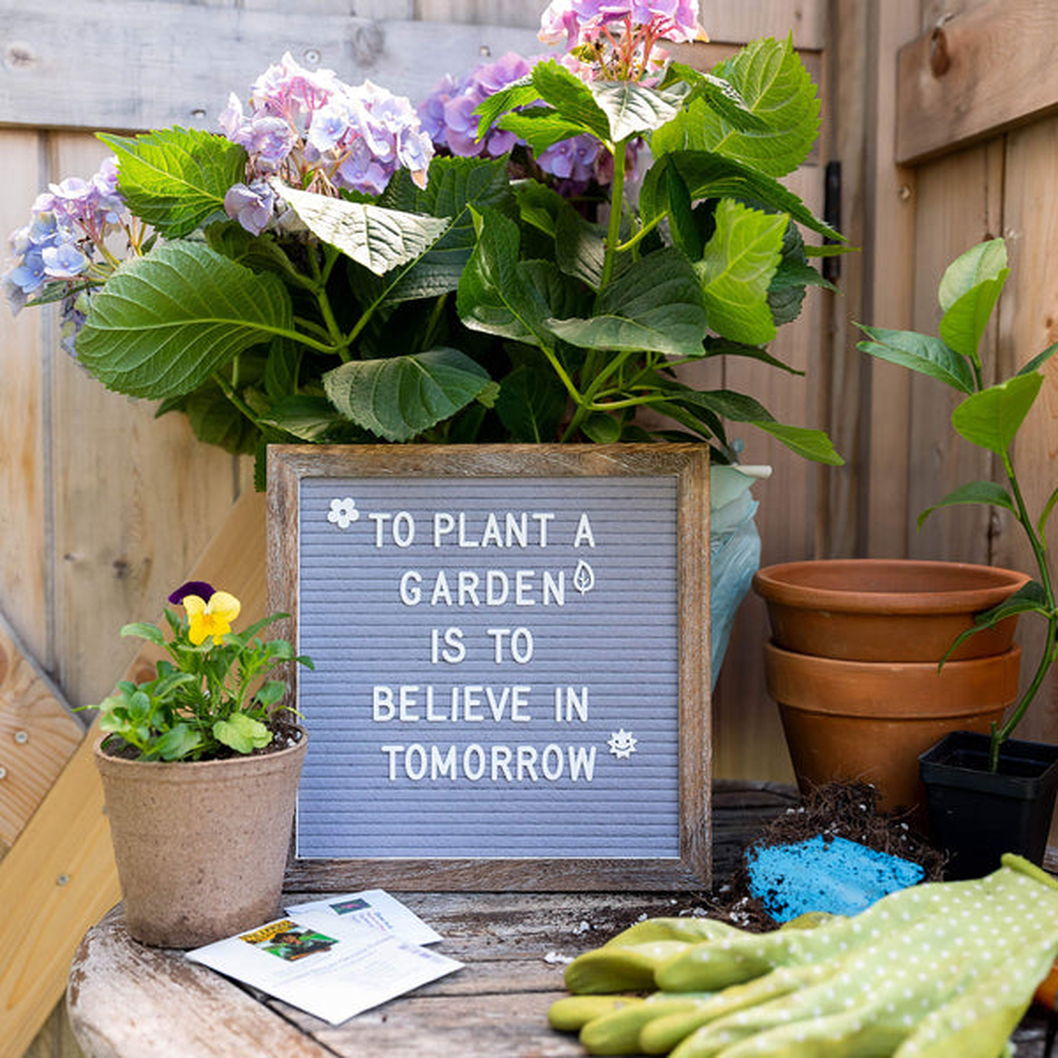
Find the distance between the white paper card at (325, 965) and the camera.
A: 18.4 inches B: 32.7 inches
B: 32.7 inches
What is the distance between the camera and the small stone pot at (200, 841)?
A: 33.1 inches B: 50.6 inches
A: 33.1 inches
Give me the depth of the terracotta pot at (884, 609).
A: 19.7 inches B: 37.7 inches C: 72.1 inches D: 10.3 inches
B: 37.7 inches
Compare the depth of the surface at (385, 60) and the surface at (965, 856); which is closer to the camera?
A: the surface at (385, 60) B: the surface at (965, 856)
B: the surface at (965, 856)
How far off is the stacked terracotta pot at (884, 665) from the white paper card at (325, 965)?
A: 6.1 inches B: 14.7 inches C: 9.5 inches D: 22.9 inches
B: 14.7 inches
Is the stacked terracotta pot at (884, 665) less than 20 inches from the camera?
A: Yes B: No
B: No
Estimate, in the real 3D scene, the distance from the small stone pot at (200, 841) to the terracotta pot at (884, 609).
A: 16.4 inches B: 69.6 inches C: 8.0 inches D: 33.8 inches
A: 16.4 inches
